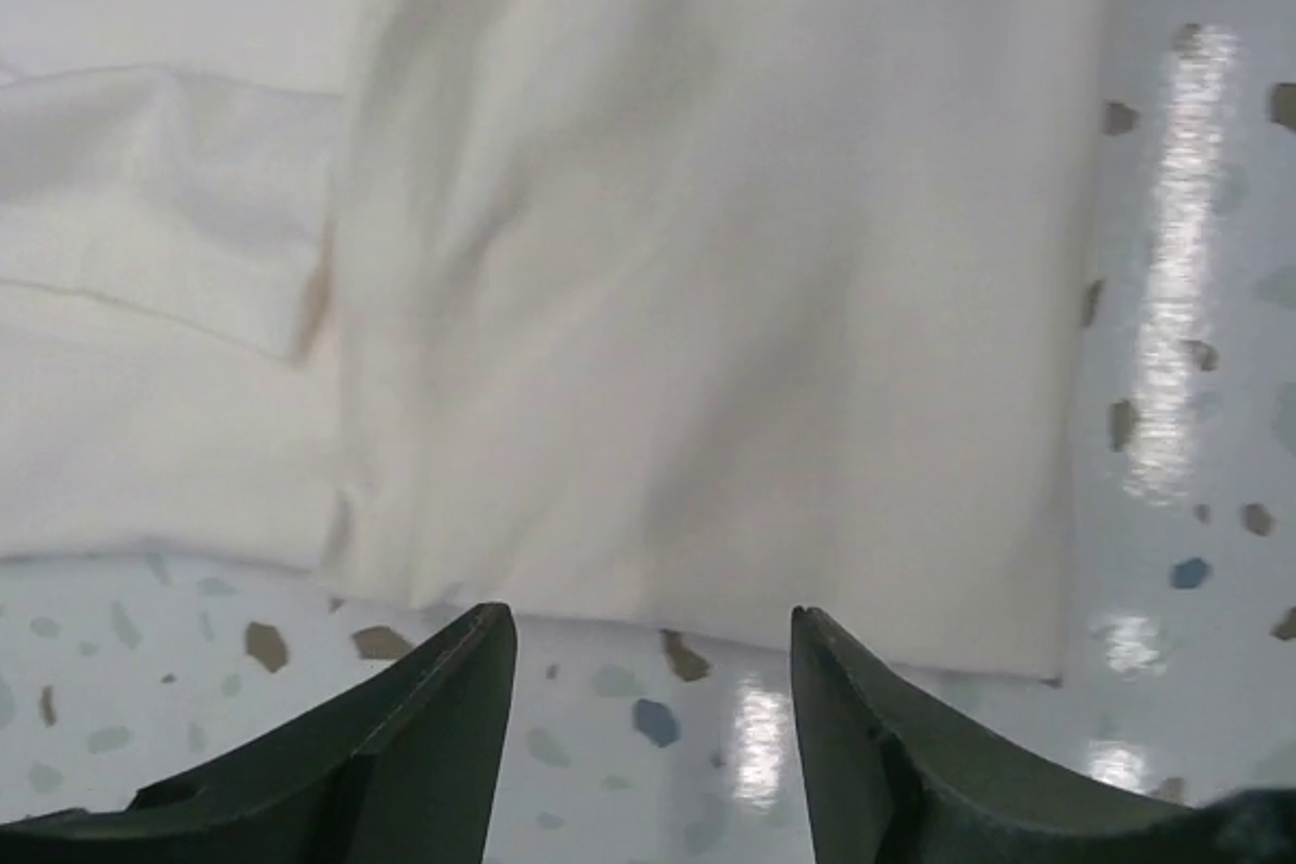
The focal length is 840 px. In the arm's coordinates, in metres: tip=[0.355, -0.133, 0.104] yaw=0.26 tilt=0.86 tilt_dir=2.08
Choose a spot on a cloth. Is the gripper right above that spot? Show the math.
Cloth: at (691, 229)
Going straight down, the gripper lands at: (754, 565)
Error right in the picture ~ -0.018 m
Error up in the picture ~ 0.096 m
Picture right, in the arm's axes = (cos(yaw), sin(yaw)) = (cos(0.26), sin(0.26)) = (0.966, 0.257)
Picture up, in the arm's axes = (-sin(yaw), cos(yaw)) = (-0.257, 0.966)
Move = error right * picture right + error up * picture up = -0.018 * (0.966, 0.257) + 0.096 * (-0.257, 0.966) = (-0.042, 0.088) m
Goal = tip + move = (0.355, -0.133) + (-0.042, 0.088) = (0.313, -0.045) m
Distance to move = sqrt((-0.042)**2 + 0.088**2) = 0.098 m
Lined up (within 0.02 m)? 0.098 >= 0.02, so no
